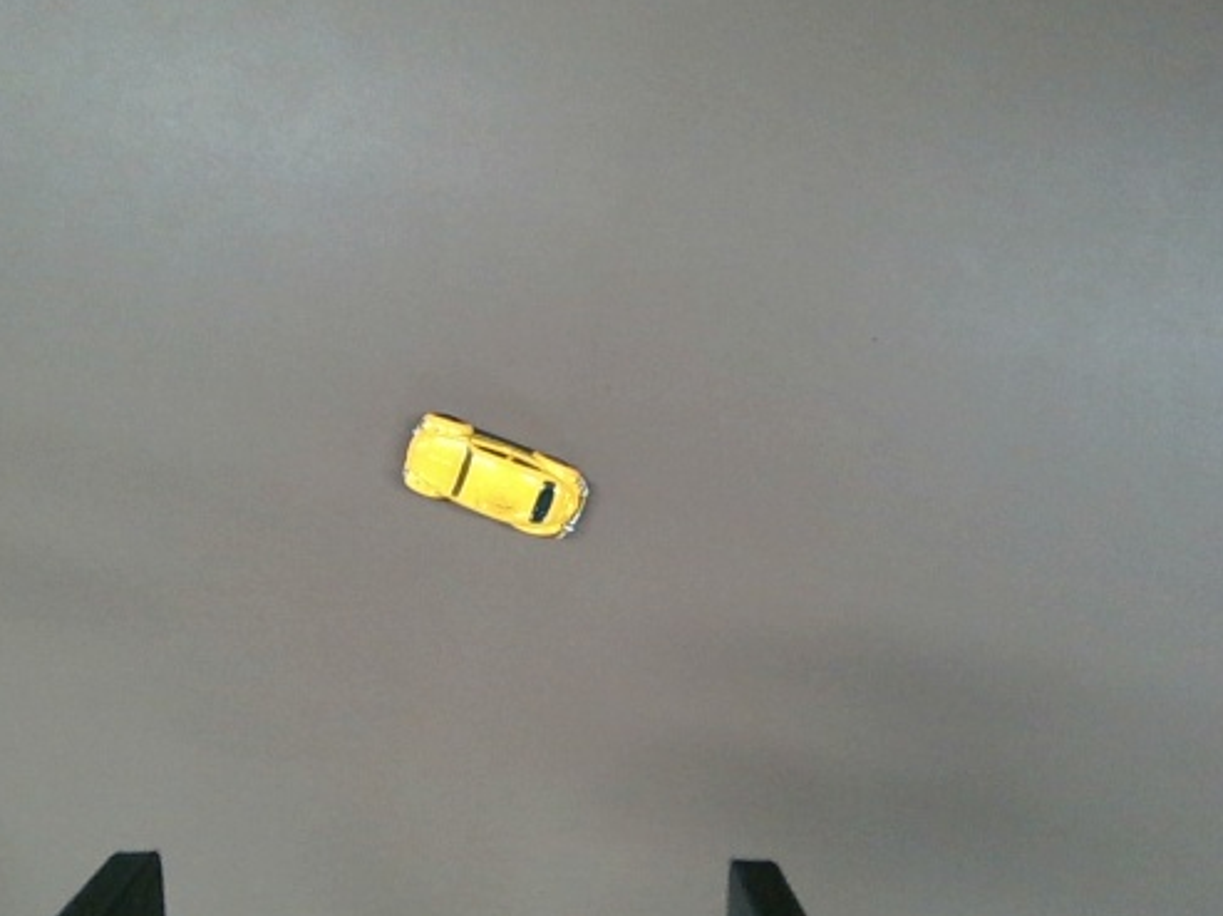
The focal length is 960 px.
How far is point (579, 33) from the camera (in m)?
0.529
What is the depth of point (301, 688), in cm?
62.5
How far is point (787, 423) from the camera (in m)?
0.566
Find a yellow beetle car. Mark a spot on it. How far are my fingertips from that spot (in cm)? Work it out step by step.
Where the fingertips would meet: at (454, 879), depth ~ 16.4 cm
Yellow beetle car: at (507, 482), depth ~ 55.4 cm
Forward = object depth - fingertip depth = 55.4 - 16.4 = 39.0 cm
Right of the fingertips ~ 0.5 cm
Down from the fingertips ~ -8.7 cm
Straight-line distance = sqrt(forward**2 + right**2 + down**2) = sqrt(39.0**2 + 0.5**2 + (-8.7)**2) = 40.0 cm
